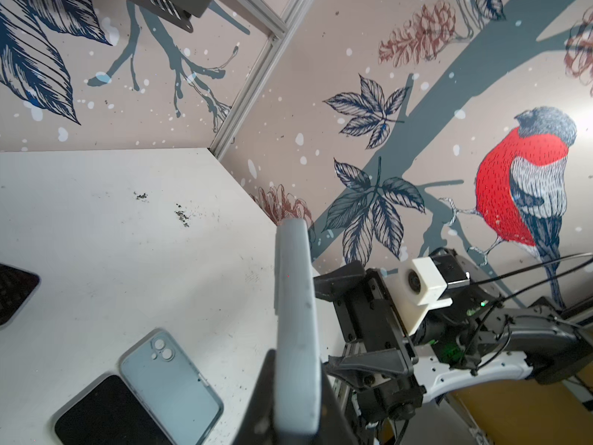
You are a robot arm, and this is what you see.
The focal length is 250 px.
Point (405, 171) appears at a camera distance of twenty-seven inches.
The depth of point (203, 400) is fifteen inches.
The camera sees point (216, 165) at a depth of thirty-two inches.
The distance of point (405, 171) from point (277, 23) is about twenty inches.
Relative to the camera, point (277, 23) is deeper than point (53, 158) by seven inches.
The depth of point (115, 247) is seventeen inches.
